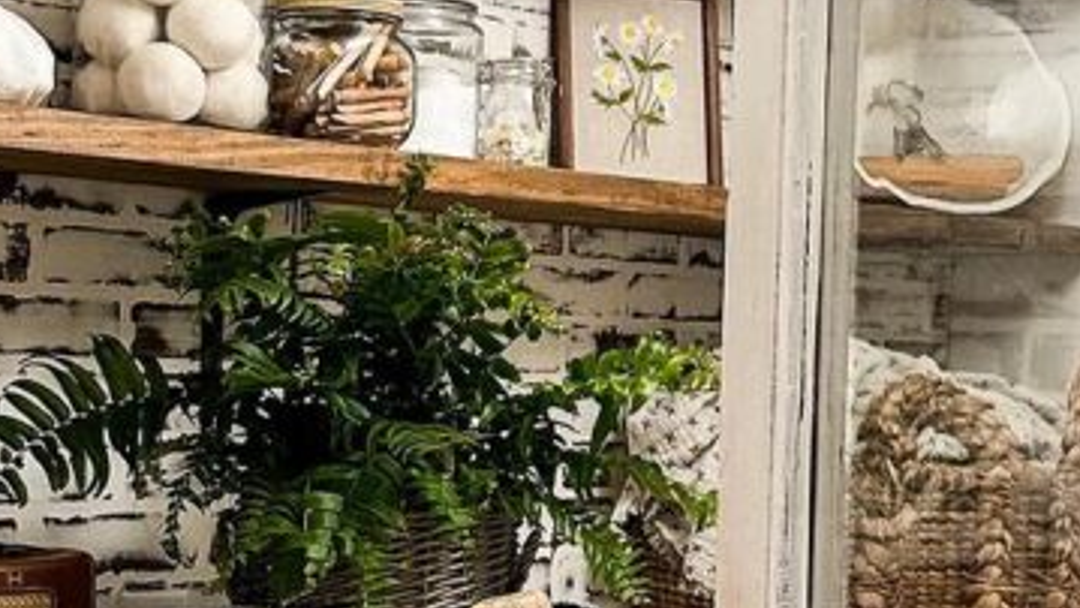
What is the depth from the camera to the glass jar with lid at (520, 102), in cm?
254.1
